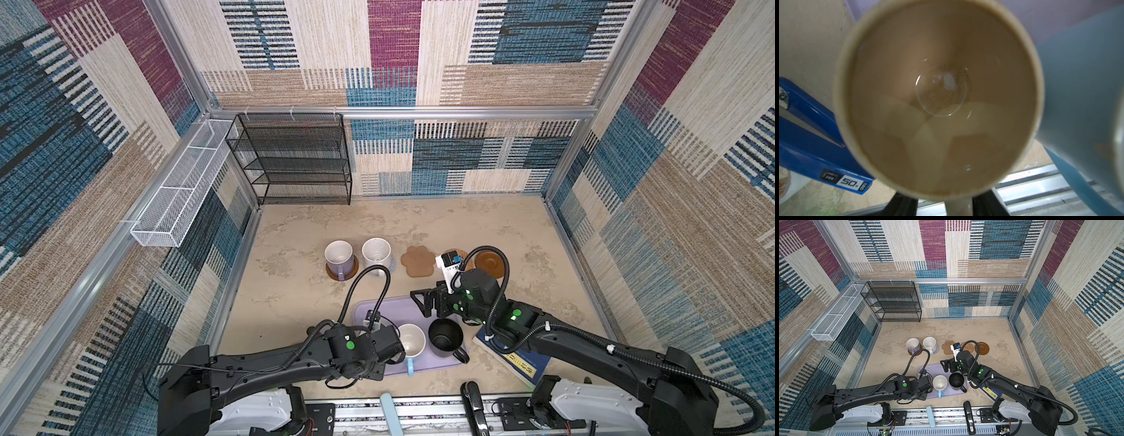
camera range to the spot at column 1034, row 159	15.9 centimetres
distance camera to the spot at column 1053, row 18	12.5 centimetres
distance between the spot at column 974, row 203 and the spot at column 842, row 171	12.0 centimetres
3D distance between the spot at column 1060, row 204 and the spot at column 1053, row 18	22.9 centimetres
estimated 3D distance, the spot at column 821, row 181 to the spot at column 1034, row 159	23.5 centimetres
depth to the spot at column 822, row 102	13.7 centimetres
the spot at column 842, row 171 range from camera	11.1 centimetres
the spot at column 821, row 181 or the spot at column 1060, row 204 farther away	the spot at column 1060, row 204
